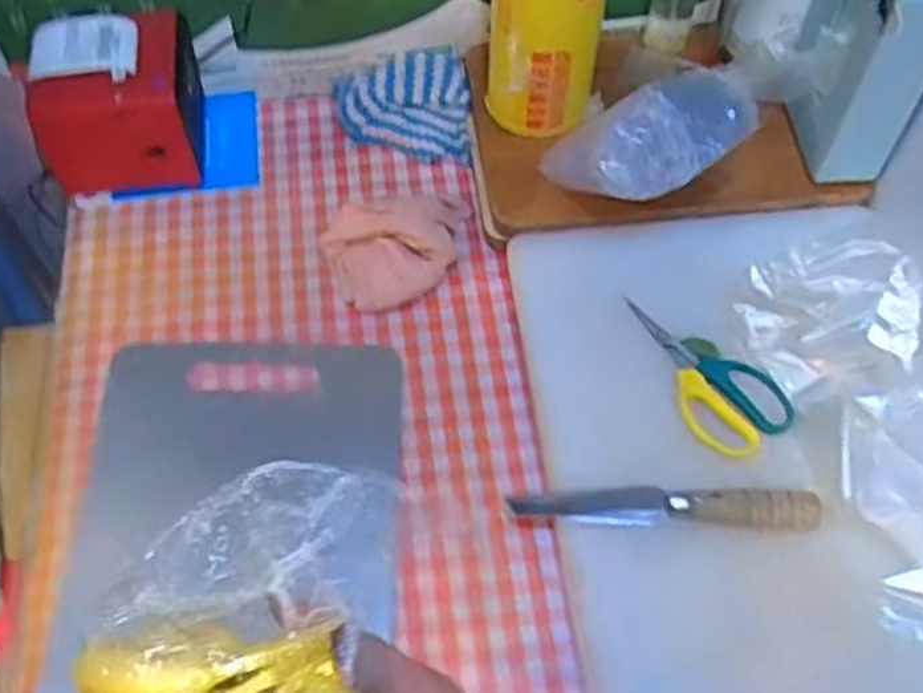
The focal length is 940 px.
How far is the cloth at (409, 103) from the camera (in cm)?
87.5
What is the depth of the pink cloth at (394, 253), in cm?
79.3
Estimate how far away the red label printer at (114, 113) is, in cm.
84.0
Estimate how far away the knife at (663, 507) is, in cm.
64.6
